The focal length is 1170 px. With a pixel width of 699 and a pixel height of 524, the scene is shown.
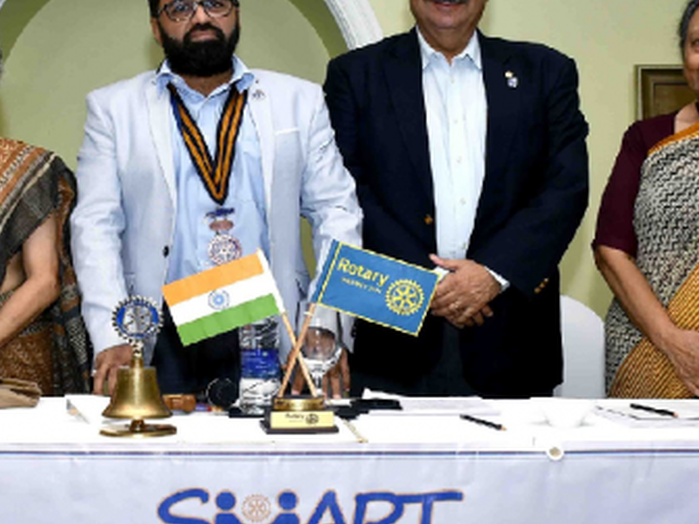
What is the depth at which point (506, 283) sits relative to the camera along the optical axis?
2.41 m

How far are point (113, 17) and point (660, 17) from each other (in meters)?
2.24

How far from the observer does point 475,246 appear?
2.54 m

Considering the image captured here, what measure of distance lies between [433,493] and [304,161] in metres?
1.10

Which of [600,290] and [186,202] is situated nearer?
[186,202]

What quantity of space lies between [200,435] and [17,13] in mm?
3295

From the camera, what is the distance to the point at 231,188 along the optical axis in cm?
236

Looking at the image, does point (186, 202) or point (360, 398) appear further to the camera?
point (186, 202)

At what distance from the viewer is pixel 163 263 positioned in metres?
2.34

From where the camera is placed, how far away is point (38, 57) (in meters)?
4.93

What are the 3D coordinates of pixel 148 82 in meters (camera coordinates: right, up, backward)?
(-0.42, 0.38, -2.42)

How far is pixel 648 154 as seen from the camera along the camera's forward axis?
8.01ft

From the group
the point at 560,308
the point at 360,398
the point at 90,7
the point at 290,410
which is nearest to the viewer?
the point at 290,410

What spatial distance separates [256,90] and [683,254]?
898mm

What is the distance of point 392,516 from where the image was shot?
4.75 ft

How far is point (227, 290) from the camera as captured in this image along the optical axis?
5.44ft

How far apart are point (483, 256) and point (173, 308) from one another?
0.95m

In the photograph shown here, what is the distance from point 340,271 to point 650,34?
2.89 meters

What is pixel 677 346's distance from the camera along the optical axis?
2.24 meters

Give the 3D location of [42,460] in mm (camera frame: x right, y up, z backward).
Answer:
(-381, -247, -1424)

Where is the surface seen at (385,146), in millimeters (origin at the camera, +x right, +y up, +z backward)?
(76, 247, -2529)

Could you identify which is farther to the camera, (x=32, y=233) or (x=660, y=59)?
(x=660, y=59)

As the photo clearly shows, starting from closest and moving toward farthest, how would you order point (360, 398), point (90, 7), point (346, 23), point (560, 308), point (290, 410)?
point (290, 410) → point (360, 398) → point (560, 308) → point (346, 23) → point (90, 7)
